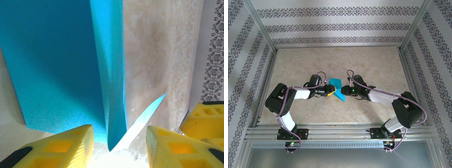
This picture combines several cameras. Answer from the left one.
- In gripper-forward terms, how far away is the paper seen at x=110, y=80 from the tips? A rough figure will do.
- That'd be 0.05 m.
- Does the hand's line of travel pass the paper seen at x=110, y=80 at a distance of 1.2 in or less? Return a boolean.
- true
